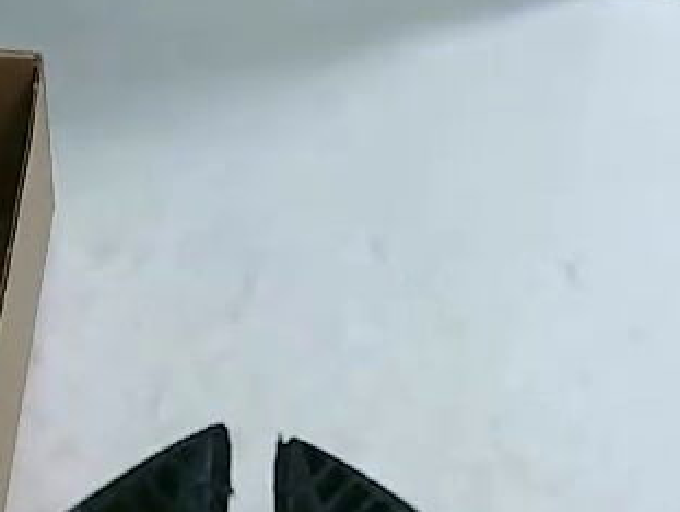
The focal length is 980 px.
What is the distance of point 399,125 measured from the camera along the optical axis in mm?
354

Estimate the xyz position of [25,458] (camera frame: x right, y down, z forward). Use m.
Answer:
(-0.074, 0.048, 0.228)

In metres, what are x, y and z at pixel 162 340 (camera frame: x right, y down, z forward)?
(-0.048, 0.023, 0.263)

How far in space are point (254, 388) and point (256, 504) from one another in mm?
36

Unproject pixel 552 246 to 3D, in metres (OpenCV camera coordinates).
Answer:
(0.067, -0.003, 0.318)

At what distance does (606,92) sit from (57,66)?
206 mm

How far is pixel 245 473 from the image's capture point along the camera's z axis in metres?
0.235

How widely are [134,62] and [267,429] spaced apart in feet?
0.552

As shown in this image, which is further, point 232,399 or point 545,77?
point 545,77

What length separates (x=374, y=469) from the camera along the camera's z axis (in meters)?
0.242

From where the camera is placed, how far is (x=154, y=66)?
0.357m

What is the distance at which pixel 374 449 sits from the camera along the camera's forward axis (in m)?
0.247

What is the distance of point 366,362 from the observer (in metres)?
0.269

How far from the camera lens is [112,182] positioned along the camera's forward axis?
30.8cm

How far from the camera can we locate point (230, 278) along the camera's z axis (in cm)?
28.4

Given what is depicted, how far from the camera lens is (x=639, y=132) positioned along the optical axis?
37.4 cm

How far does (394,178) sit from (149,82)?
9.5cm

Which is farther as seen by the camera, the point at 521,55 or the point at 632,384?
the point at 521,55

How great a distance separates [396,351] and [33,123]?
0.370 ft

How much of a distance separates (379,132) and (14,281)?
0.164 metres
